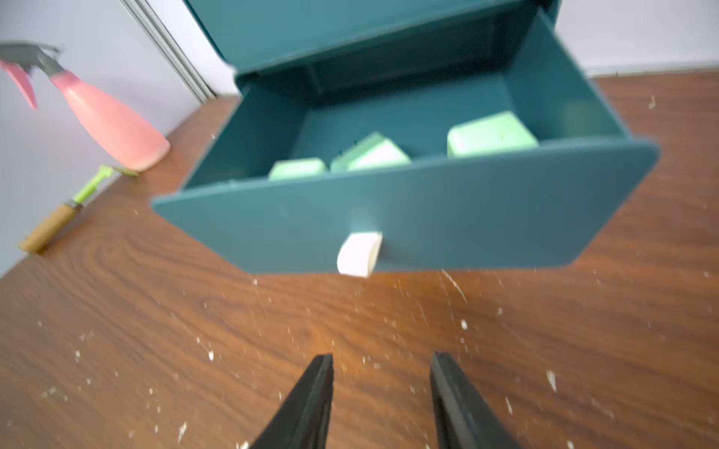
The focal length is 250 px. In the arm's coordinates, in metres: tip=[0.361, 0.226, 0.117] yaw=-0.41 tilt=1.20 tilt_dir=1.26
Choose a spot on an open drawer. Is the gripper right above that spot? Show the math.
Open drawer: at (408, 218)
Spot straight below the gripper: (407, 408)
Error right in the image ~ 0.023 m
Error up in the image ~ 0.042 m
Image right, in the arm's axes = (cos(yaw), sin(yaw)) = (cos(-0.41), sin(-0.41)) = (0.917, -0.399)
Image up, in the arm's axes = (-sin(yaw), cos(yaw)) = (0.399, 0.917)
Move = error right * image right + error up * image up = 0.023 * (0.917, -0.399) + 0.042 * (0.399, 0.917) = (0.038, 0.029) m
Goal = tip + move = (0.361, 0.226) + (0.038, 0.029) = (0.399, 0.255) m
Distance to move = sqrt(0.038**2 + 0.029**2) = 0.048 m
Lined up (within 0.02 m)? 0.048 >= 0.02, so no
